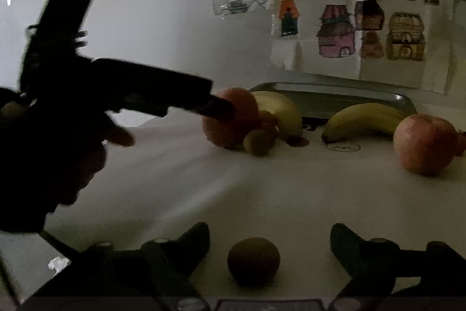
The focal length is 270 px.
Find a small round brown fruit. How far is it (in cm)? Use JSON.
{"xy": [253, 260], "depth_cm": 14.2}
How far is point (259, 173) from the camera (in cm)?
27.7
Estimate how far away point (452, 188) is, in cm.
23.0
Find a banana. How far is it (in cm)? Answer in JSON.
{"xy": [371, 115], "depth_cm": 31.5}
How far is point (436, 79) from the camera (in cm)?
45.7
